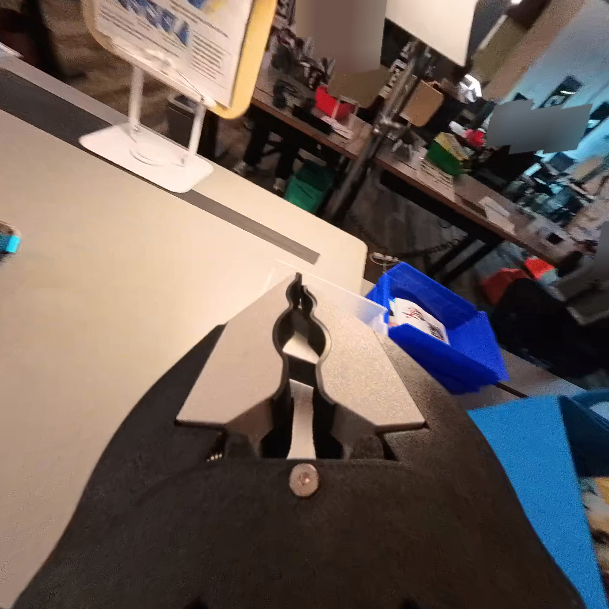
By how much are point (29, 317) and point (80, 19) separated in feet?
14.060

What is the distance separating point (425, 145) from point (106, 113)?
2173 mm

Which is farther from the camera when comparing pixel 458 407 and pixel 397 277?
pixel 397 277

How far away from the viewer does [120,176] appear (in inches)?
20.64

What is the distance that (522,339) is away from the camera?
1.746 metres

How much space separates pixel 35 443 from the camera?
271 millimetres

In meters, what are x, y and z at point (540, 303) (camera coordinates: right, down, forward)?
(1.646, -0.006, 1.785)

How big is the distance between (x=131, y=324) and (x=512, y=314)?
2.330 metres

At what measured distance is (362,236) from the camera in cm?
239.8

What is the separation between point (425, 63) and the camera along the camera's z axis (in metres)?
0.489

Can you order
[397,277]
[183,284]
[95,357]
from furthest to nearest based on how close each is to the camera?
[397,277], [183,284], [95,357]

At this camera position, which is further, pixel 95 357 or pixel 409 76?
pixel 409 76

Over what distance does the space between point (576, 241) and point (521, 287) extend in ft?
1.487

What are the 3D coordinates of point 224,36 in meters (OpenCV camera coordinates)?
(-0.140, -0.470, 0.448)

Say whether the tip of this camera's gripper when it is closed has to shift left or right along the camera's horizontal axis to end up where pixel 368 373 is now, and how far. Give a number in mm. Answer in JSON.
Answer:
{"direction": "right", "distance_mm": 21}

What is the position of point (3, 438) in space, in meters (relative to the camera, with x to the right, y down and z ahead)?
(-0.312, 0.139, 0.265)

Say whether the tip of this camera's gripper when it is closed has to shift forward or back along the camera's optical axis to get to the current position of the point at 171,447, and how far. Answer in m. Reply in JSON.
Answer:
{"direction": "back", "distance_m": 0.095}

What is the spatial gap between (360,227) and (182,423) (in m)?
2.584

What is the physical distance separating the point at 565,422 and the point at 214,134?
97.77 inches

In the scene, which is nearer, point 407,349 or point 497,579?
point 497,579

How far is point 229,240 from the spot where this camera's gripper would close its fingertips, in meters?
0.438

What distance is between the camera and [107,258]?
417mm

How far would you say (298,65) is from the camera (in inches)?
70.41

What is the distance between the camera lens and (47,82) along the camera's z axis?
0.601 meters

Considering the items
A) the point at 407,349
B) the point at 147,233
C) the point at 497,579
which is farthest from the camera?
the point at 407,349

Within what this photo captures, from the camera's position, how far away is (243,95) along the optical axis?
49.8 cm

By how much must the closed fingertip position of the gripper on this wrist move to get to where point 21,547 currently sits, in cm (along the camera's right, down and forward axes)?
(-25.6, 23.4, 7.8)
